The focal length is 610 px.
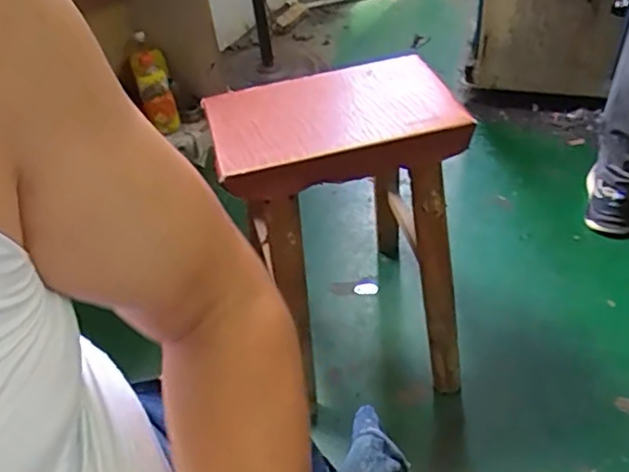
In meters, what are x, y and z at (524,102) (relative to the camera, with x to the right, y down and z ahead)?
(0.633, -0.404, 1.831)

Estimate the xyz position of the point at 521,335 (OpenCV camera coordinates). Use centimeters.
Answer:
(41.6, 19.9, 121.8)

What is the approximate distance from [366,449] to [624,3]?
140.4 cm

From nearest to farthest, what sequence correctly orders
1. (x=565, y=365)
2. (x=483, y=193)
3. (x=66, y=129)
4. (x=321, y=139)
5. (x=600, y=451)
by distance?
1. (x=66, y=129)
2. (x=321, y=139)
3. (x=600, y=451)
4. (x=565, y=365)
5. (x=483, y=193)

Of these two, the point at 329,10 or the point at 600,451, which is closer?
the point at 600,451

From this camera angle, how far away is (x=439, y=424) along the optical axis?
3.563 ft

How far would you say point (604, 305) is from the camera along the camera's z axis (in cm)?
124.7

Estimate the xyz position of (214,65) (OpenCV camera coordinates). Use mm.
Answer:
(-288, -492, 1763)

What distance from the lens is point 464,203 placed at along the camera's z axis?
152.4 centimetres

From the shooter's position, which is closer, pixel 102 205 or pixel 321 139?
pixel 102 205

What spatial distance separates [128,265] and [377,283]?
1.06 meters

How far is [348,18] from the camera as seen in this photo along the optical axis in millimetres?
2462

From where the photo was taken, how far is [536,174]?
1548 mm

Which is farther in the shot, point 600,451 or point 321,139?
point 600,451

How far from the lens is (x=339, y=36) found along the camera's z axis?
92.49 inches

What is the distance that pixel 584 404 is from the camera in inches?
43.05

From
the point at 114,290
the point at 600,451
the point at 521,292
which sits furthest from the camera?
the point at 521,292

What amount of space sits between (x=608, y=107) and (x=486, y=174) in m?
0.37

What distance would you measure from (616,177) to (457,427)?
26.61 inches

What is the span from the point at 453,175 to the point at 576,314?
518mm

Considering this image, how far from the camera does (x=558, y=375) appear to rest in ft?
3.75

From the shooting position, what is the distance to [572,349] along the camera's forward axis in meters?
1.18

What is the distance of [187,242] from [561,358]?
1.03 m
